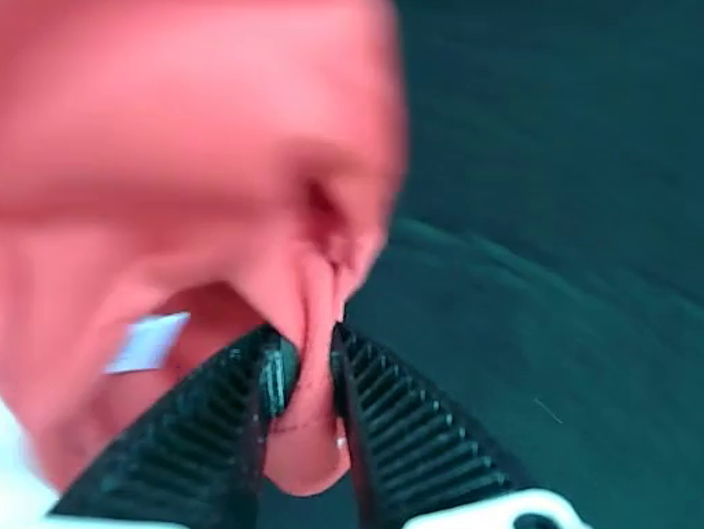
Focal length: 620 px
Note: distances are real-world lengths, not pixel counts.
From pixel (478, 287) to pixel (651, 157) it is 5 cm.
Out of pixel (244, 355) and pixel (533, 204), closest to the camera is pixel (244, 355).
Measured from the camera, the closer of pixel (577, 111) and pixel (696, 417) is pixel (577, 111).
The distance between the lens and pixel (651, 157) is 16 cm.
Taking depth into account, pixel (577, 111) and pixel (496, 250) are 4 cm apart.
